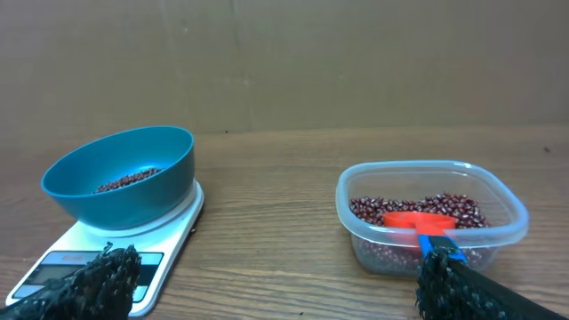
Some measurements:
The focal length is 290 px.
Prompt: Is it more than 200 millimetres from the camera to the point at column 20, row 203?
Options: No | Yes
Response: Yes

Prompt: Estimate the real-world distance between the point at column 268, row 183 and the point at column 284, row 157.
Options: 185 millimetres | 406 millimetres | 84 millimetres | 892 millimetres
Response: 84 millimetres

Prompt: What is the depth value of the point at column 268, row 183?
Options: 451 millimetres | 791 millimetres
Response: 451 millimetres

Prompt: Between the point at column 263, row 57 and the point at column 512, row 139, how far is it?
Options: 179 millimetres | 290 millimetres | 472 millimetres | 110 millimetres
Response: 472 millimetres

